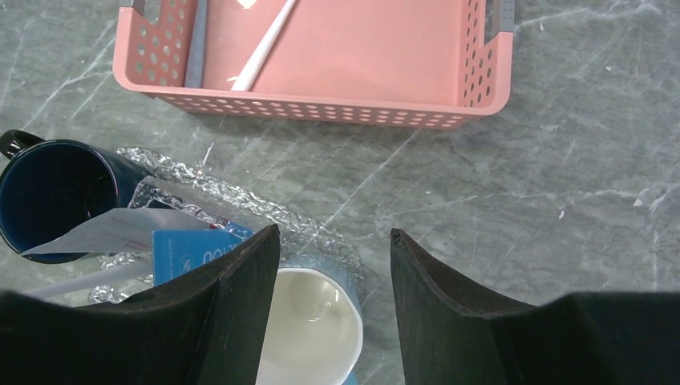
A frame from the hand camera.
left or right for the white toothbrush at pixel column 253, row 64
a. right
b. left
b
Tell me if the tool tip is pointed at the pink basket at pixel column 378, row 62 with no more than 5 cm of miss.
a. Yes
b. No
b
What is the forward (approach-axis) distance from the jaw tips to the white toothbrush at pixel column 253, row 64?
a. 6.1 cm
b. 22.6 cm
c. 11.7 cm
b
